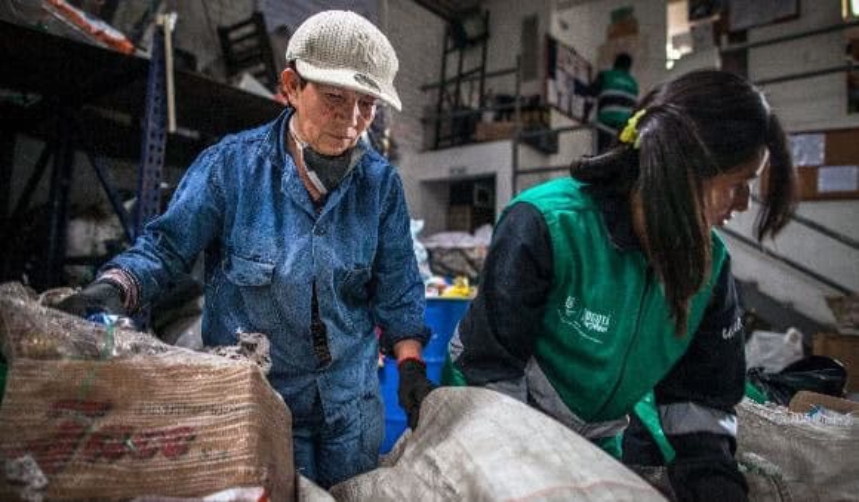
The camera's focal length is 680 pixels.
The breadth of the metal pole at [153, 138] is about 8 centimeters.
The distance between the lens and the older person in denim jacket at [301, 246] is 134 centimeters.
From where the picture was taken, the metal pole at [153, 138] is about 240 centimeters away.
